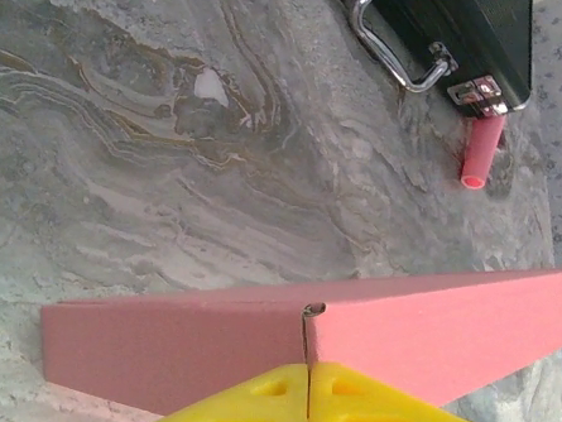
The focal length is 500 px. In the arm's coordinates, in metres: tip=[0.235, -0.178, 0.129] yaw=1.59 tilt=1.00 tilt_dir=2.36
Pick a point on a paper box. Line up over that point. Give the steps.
Paper box: pixel (191, 339)
Going straight down, the gripper lands at: (168, 369)
Gap right in the picture ≈ 0.001 m
Gap up in the picture ≈ 0.007 m
Picture right, in the arm's axes = (cos(yaw), sin(yaw)) = (cos(1.59), sin(1.59)) = (-0.019, 1.000)
Picture up, in the arm's axes = (-sin(yaw), cos(yaw)) = (-1.000, -0.019)
Move = gap right × picture right + gap up × picture up = 0.001 × (-0.019, 1.000) + 0.007 × (-1.000, -0.019) = (-0.007, 0.001) m
New position = tip + move = (0.235, -0.178) + (-0.007, 0.001) = (0.228, -0.177) m
Distance to move = √((-0.007)² + 0.001²) = 0.007 m
Lined up to begin with (within 0.02 m)? 0.007 < 0.02, so yes
